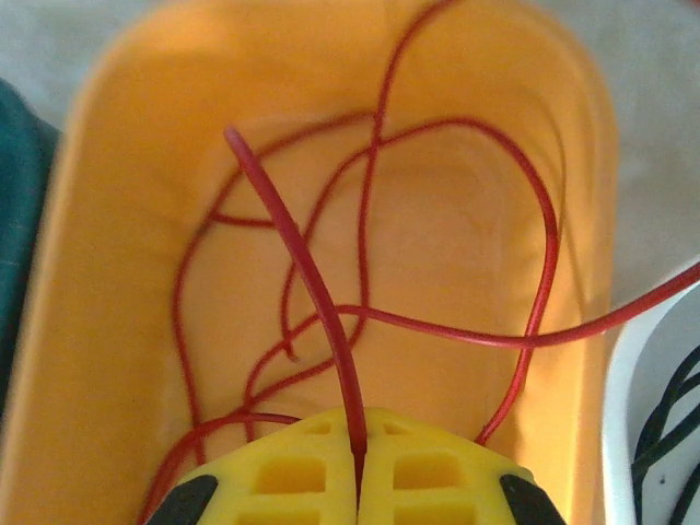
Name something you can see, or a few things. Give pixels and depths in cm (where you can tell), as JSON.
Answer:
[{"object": "single red strand", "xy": [315, 290]}, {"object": "yellow tray", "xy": [98, 328], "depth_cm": 15.3}]

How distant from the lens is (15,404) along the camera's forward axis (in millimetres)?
131

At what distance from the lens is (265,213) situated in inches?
7.41

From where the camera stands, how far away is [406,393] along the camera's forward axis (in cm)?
17.0

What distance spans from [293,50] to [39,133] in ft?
0.302

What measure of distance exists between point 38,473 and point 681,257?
0.782 ft

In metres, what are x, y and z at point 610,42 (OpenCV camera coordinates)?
(0.107, -0.092, 0.175)

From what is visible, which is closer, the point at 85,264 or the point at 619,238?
the point at 85,264

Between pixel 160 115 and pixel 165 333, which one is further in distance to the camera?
pixel 165 333

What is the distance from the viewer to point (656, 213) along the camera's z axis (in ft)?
0.539

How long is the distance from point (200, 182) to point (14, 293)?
3.11 inches

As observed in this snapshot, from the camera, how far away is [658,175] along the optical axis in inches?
6.53

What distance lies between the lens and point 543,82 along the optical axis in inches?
4.84

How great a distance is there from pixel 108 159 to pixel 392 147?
0.104 m

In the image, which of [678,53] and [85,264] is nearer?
[85,264]

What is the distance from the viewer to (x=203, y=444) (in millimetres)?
183

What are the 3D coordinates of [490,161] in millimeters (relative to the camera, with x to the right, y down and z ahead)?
(55, -41, 168)

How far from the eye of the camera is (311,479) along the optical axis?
0.072 m
